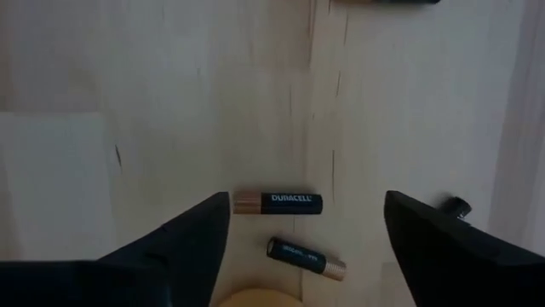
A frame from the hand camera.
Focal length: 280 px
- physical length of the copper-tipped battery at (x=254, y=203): 4.2 cm
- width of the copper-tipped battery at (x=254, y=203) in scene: 1.0 cm
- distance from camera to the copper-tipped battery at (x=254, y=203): 13.2 cm
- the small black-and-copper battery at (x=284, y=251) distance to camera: 13.9 cm
